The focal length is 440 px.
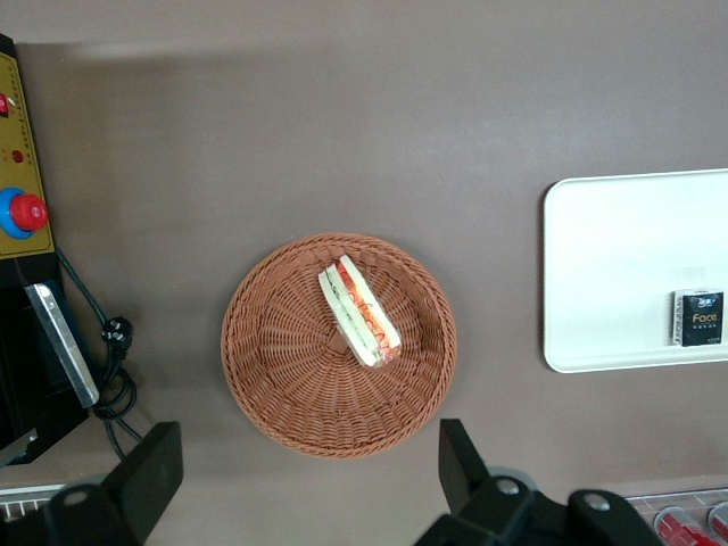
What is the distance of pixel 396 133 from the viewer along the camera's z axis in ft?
1.83

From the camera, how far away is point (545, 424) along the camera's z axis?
2.078ft

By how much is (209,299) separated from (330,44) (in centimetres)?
35.9

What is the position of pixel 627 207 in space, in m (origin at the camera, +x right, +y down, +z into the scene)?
(0.345, -0.095, 0.582)

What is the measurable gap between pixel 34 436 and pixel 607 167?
2.517 feet

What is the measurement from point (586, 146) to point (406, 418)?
42.4 cm

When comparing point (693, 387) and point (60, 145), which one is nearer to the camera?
point (60, 145)

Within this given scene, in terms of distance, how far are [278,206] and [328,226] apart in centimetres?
6.9

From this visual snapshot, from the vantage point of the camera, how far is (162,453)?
0.421 ft

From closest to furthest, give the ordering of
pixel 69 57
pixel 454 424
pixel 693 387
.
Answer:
pixel 454 424 < pixel 69 57 < pixel 693 387

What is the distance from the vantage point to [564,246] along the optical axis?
1.927ft

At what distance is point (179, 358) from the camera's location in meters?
0.60

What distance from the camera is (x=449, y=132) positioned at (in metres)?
0.56

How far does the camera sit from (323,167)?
564mm

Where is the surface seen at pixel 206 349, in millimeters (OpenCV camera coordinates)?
(-219, 96, 599)

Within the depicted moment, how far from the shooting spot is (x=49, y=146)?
549 mm

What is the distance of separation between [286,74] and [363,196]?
17.7 centimetres

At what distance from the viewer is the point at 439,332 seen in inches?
21.77

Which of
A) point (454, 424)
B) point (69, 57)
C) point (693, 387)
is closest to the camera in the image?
point (454, 424)

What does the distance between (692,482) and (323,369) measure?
0.57m

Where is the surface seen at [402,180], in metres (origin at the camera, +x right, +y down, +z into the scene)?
(0.045, -0.127, 0.570)

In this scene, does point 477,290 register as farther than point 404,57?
Yes

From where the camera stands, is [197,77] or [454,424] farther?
[197,77]
